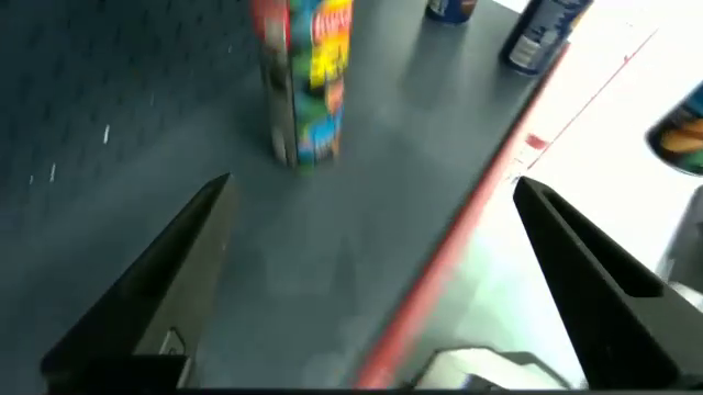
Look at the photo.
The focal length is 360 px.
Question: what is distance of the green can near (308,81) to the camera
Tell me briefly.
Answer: Along the camera's viewing axis, the green can near (308,81) is 26.5 centimeters out.

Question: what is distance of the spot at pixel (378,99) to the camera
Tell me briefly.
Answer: Along the camera's viewing axis, the spot at pixel (378,99) is 42.2 centimeters out.

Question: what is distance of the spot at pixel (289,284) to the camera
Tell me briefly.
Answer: Along the camera's viewing axis, the spot at pixel (289,284) is 30.4 centimeters out.

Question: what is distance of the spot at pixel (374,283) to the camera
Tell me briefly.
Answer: Along the camera's viewing axis, the spot at pixel (374,283) is 30.9 centimeters out.

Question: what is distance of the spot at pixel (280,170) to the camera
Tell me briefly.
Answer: Along the camera's viewing axis, the spot at pixel (280,170) is 36.1 centimeters out.

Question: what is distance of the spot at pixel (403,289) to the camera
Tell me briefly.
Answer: Along the camera's viewing axis, the spot at pixel (403,289) is 30.8 centimeters out.

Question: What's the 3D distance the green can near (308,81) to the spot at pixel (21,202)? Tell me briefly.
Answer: From the green can near (308,81) to the spot at pixel (21,202) it is 24.8 centimeters.

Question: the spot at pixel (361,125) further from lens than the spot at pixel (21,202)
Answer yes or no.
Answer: yes

